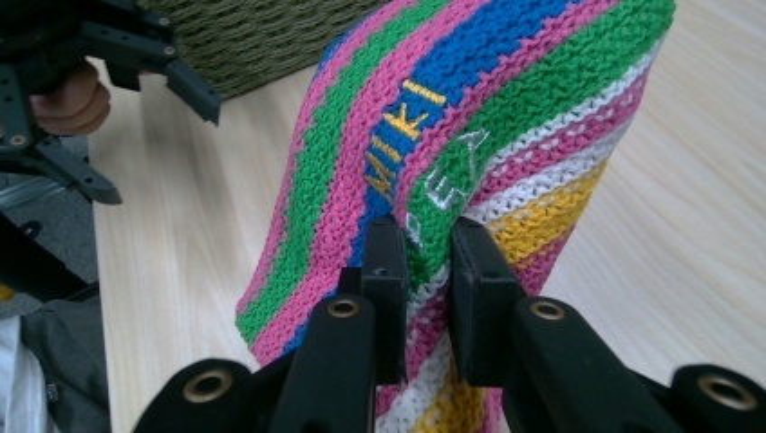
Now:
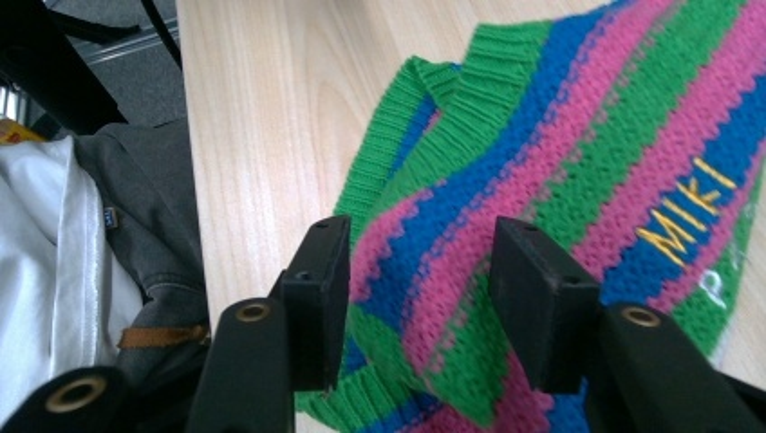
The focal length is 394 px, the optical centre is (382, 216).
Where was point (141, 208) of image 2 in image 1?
[80, 376]
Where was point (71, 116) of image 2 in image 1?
[21, 284]
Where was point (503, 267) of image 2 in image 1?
on the gripper
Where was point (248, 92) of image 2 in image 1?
[145, 301]
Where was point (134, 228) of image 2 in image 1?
[73, 397]
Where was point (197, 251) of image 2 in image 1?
hidden
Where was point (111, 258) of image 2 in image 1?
[52, 430]
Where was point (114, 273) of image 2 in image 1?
out of view
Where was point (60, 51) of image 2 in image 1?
[9, 238]
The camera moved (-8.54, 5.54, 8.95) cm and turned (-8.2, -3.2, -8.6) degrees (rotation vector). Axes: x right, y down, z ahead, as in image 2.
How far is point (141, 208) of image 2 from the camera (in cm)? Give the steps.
Match in image 1: (80, 376)
Lens distortion: small
Corrected for the turn = (80, 376) rotated by (8.2, 3.2, 8.6) degrees = (109, 268)
Parallax in y = 268 - 208 = 60 px
Pixels from centre = 268 - 216 = 52 px
Depth = (focal length × move down - pixels from centre × move ahead) / parallax = (394 × 5.54 - 52 × 8.95) / 60 = (2182.76 - 465.4) / 60 = 1717.36 / 60 = 28.6 cm
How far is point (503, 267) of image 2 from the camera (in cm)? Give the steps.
Match in image 1: it moves with the camera, so can't triangulate
Depth by eye ≈ 8.9 cm
